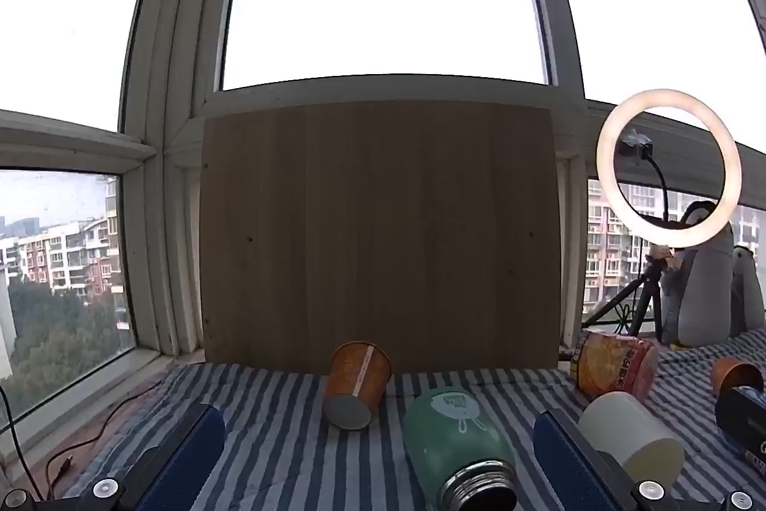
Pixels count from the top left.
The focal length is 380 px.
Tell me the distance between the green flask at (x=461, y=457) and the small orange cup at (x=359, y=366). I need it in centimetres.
Approx. 17.7 cm.
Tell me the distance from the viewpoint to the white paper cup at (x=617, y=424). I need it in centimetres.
Approx. 24.7 cm.
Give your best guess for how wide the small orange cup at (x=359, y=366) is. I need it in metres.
Approx. 0.059 m.
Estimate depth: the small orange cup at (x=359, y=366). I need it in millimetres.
Approx. 393 mm.
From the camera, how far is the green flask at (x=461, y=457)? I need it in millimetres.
Approx. 238 mm.
